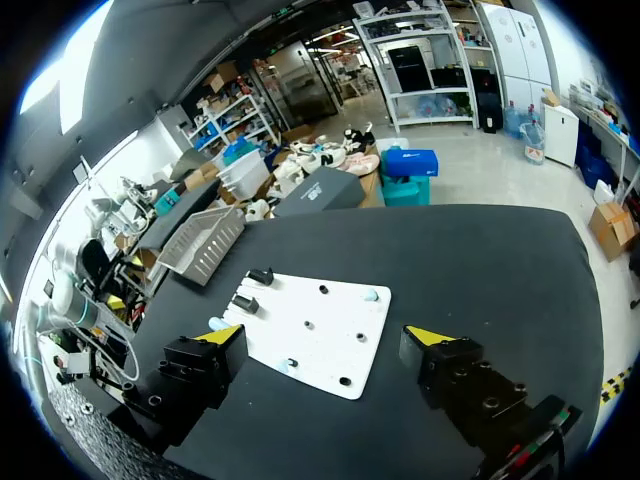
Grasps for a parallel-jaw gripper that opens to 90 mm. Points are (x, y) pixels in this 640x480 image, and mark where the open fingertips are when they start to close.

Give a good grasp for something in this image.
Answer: [[363, 308], [379, 282]]

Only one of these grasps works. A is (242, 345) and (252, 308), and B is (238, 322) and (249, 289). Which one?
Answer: B

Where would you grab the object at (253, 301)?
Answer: [[234, 306], [266, 308]]

